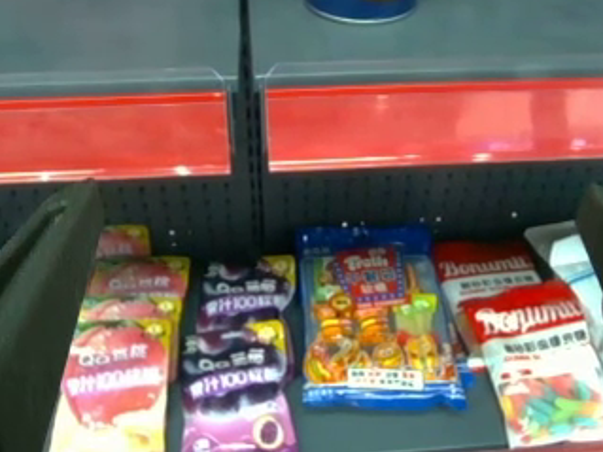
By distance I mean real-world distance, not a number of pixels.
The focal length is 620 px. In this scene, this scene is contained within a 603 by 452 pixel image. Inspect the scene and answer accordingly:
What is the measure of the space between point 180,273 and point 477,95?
1.611 ft

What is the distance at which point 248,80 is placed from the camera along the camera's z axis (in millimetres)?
309

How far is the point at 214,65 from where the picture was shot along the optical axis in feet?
1.02

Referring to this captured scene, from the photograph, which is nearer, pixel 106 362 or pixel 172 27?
pixel 172 27

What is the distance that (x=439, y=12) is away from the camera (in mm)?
359

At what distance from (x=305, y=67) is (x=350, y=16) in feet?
0.22

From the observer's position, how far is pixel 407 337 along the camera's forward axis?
0.65 m

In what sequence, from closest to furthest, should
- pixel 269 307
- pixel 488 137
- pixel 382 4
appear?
pixel 488 137 → pixel 382 4 → pixel 269 307

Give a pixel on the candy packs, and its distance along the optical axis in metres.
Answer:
[384,307], 0.671 metres

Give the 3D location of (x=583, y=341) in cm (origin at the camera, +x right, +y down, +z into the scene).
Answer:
(29.6, 12.1, 64.1)

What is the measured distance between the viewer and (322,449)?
0.59m

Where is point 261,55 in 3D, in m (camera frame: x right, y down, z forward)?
(-0.021, -0.088, 0.317)

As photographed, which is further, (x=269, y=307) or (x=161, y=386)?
(x=269, y=307)

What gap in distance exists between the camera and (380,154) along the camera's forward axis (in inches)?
12.02

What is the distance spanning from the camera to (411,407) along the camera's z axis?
613mm

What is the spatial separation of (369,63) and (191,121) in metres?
0.09

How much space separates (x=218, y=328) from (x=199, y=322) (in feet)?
0.08

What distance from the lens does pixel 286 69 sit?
0.30 m
